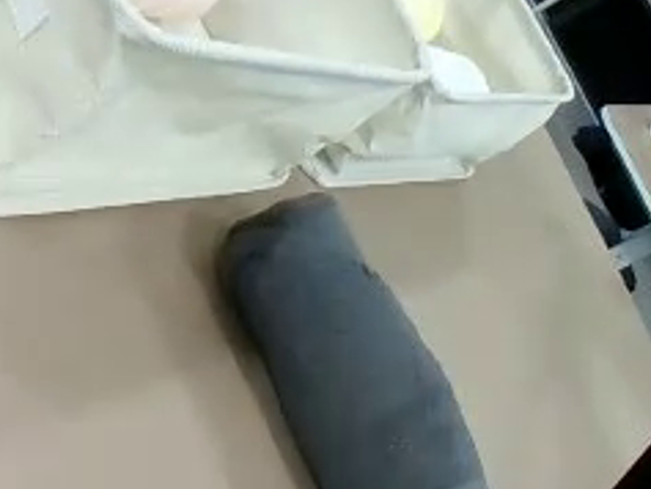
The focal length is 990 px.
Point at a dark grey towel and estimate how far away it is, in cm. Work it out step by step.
Position in the image: (363, 394)
Endpoints: (286, 416), (428, 349)
Apparent span = √((428 - 286)² + (416 - 349)²) = 157 px
Physical span ≈ 8.3 cm
Depth = focal length · physical span / apparent span = 990 · 8.3 / 157 = 52.3 cm
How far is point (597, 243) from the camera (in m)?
1.147
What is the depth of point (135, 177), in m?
0.498
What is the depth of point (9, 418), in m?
0.397
